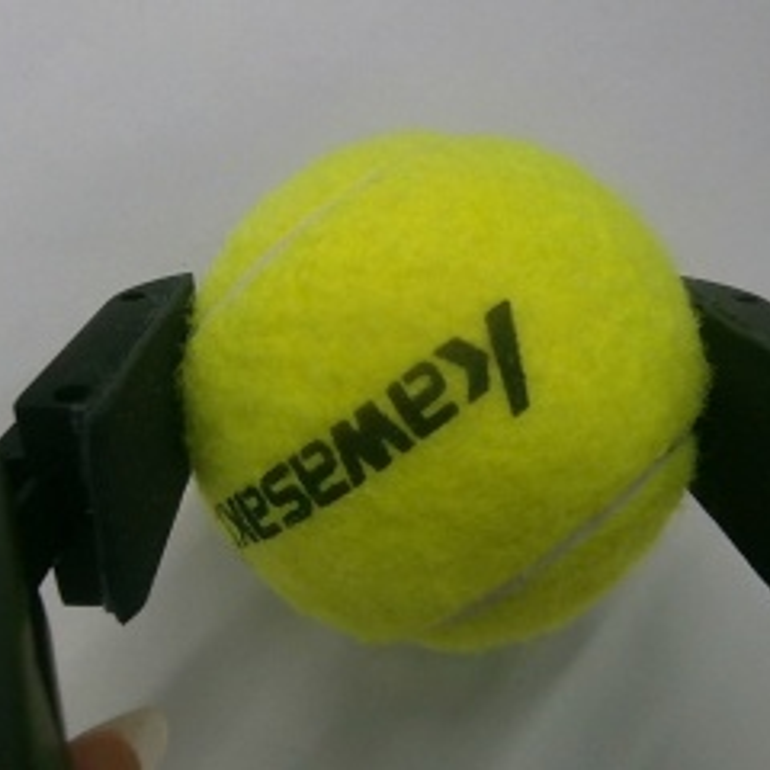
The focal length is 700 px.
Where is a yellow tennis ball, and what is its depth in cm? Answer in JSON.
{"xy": [444, 367], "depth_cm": 7.7}
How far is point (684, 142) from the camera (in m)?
0.167
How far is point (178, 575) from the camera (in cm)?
12.0
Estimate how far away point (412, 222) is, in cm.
7.9
